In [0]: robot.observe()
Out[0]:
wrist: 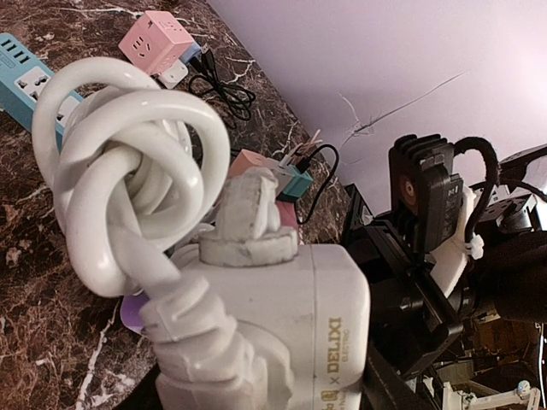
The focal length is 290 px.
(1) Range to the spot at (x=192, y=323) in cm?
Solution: 5.2
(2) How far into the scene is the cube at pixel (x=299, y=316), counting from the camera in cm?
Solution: 7.0
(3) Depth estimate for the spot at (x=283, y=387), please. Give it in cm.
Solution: 6.6
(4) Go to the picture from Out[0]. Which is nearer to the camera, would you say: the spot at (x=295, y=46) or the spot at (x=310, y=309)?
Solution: spot at (x=310, y=309)
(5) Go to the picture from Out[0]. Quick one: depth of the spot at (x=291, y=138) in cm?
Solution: 59.1
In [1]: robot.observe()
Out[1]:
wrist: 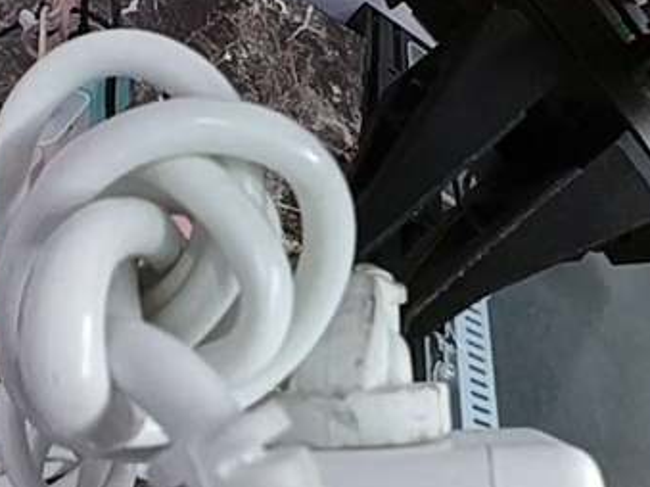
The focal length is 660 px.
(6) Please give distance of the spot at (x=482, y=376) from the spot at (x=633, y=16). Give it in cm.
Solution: 37.1
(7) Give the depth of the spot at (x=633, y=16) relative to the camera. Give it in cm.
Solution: 12.8
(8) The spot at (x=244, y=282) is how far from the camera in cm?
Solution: 8.4
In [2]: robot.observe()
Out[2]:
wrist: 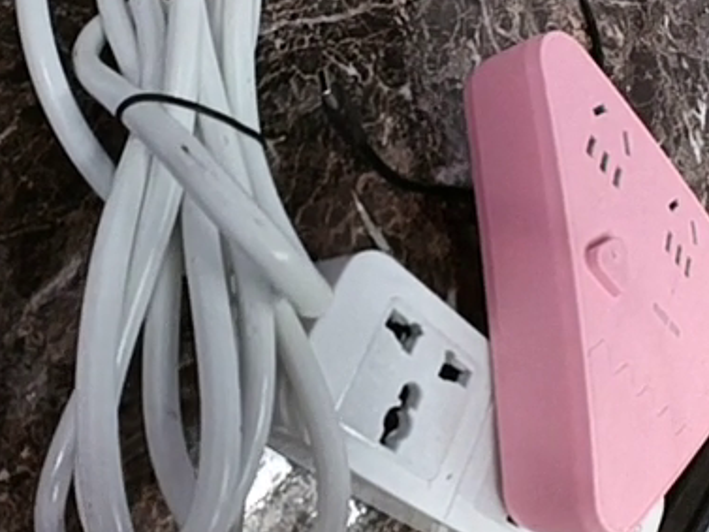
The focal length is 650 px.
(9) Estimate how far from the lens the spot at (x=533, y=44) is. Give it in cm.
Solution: 15.8
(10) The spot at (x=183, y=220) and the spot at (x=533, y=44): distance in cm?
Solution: 10.1
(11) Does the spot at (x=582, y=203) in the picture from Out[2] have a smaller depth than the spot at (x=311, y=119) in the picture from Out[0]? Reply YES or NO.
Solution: YES
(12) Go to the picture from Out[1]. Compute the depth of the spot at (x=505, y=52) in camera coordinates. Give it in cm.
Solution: 12.5
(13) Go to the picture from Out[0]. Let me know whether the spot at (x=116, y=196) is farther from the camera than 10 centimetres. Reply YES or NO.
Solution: NO
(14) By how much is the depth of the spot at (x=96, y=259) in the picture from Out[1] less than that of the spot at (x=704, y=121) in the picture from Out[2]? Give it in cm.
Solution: 25.2
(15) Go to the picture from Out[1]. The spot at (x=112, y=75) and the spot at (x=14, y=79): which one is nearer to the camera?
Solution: spot at (x=112, y=75)
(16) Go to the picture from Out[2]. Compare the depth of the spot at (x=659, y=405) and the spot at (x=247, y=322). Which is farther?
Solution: spot at (x=659, y=405)
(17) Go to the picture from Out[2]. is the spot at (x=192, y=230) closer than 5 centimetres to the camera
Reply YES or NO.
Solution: NO
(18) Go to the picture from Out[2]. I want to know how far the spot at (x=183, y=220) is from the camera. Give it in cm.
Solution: 11.9
